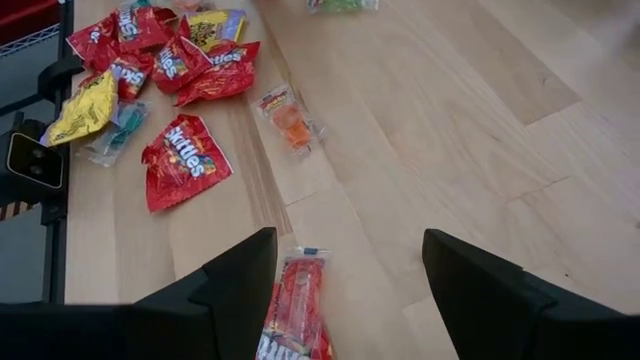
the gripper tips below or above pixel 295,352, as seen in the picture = Above
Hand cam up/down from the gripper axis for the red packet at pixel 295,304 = Down
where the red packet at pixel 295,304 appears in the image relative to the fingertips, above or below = Below
